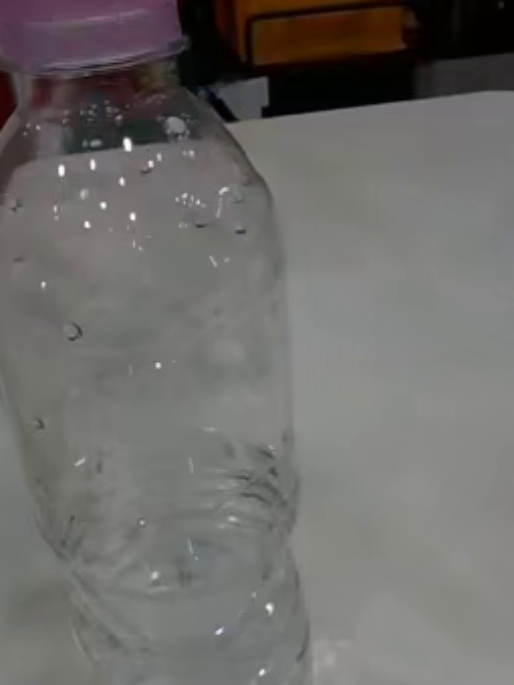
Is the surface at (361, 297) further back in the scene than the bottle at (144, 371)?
yes
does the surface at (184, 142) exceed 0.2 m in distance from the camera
no
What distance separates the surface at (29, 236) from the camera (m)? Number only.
0.13
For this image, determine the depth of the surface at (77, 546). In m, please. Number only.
0.16
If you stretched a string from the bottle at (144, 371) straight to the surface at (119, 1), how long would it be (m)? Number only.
0.06
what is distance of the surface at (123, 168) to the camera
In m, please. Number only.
0.13
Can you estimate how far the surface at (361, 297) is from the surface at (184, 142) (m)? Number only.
0.37
